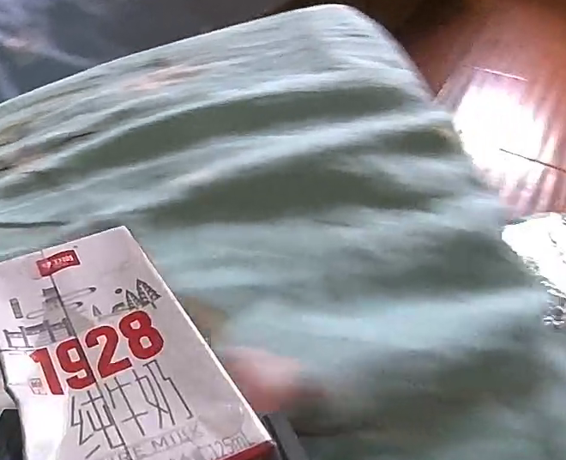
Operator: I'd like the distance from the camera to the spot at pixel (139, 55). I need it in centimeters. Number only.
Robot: 32.1
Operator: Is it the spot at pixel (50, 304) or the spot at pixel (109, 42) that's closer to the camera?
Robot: spot at pixel (50, 304)
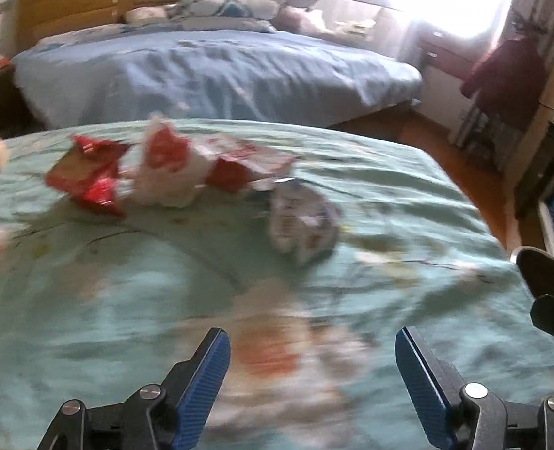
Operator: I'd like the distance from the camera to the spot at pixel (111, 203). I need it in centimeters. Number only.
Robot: 22.6
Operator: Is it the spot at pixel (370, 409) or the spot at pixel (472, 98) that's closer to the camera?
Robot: spot at pixel (370, 409)
